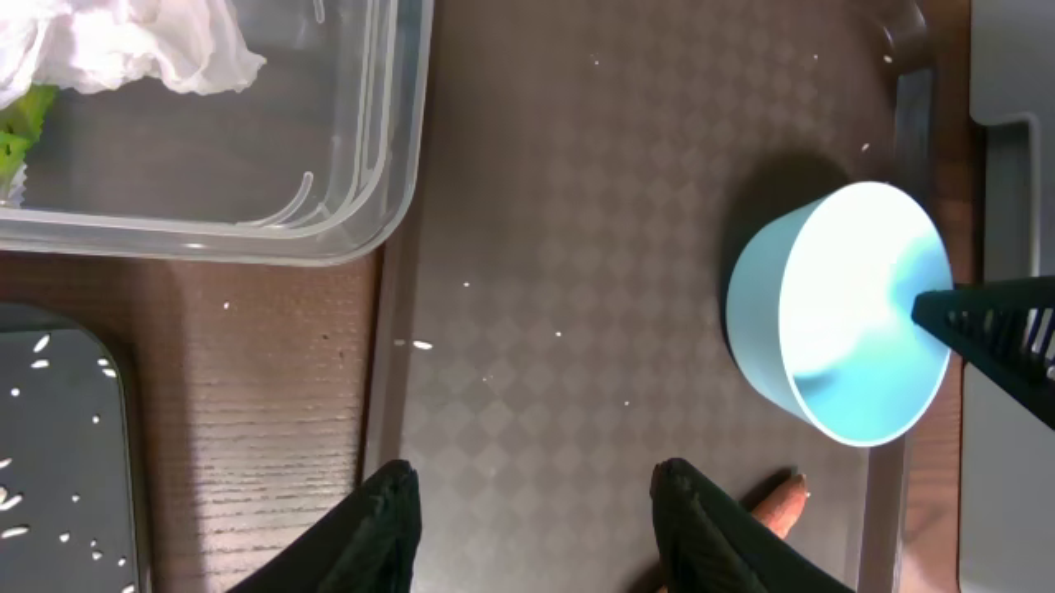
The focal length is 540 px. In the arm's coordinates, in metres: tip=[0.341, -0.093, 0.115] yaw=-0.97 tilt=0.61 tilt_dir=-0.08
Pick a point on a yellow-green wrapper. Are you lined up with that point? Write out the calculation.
Yellow-green wrapper: pixel (17, 140)
Going straight down, the gripper lands at: (400, 385)
Error right in the image ≈ -0.106 m
Error up in the image ≈ 0.073 m
Image right, in the arm's axes = (cos(yaw), sin(yaw)) = (cos(-0.97), sin(-0.97)) = (0.565, -0.825)
Image up, in the arm's axes = (-sin(yaw), cos(yaw)) = (0.825, 0.565)
Move = error right × image right + error up × image up = -0.106 × (0.565, -0.825) + 0.073 × (0.825, 0.565) = (0.000, 0.129) m
Target = tip + move = (0.341, -0.093) + (0.000, 0.129) = (0.341, 0.036) m
Length of the move = √(0.000² + 0.129²) = 0.129 m
Lined up (within 0.02 m)? 0.129 ≥ 0.02, so no
